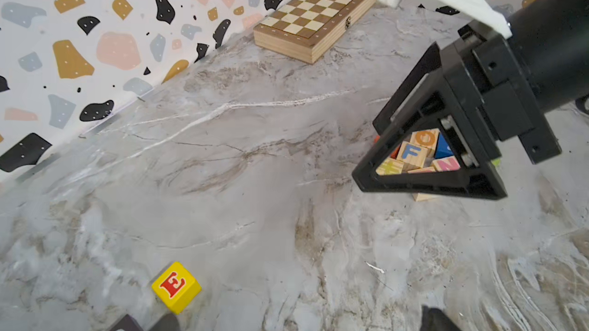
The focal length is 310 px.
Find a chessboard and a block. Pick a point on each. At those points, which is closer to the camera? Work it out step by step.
Chessboard: pixel (314, 19), depth ≈ 54.1 cm
Block: pixel (177, 286), depth ≈ 27.1 cm
Depths: 27.1 < 54.1
Answer: block
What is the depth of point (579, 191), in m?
0.335
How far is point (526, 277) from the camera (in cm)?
28.1
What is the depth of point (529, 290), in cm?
27.4
